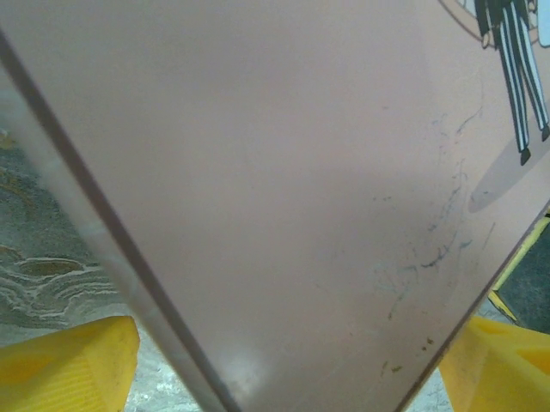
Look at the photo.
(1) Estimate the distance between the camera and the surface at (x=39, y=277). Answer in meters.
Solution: approx. 0.101 m
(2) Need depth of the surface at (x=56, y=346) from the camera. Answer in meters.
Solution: approx. 0.074 m
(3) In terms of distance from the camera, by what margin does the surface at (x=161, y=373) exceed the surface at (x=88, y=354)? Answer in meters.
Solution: approx. 0.050 m
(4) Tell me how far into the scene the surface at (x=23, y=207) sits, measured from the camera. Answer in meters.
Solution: approx. 0.099 m
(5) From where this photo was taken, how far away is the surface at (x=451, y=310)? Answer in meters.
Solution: approx. 0.082 m
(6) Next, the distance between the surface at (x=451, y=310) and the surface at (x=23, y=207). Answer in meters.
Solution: approx. 0.121 m
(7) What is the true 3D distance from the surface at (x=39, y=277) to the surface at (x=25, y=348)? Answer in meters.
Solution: approx. 0.034 m
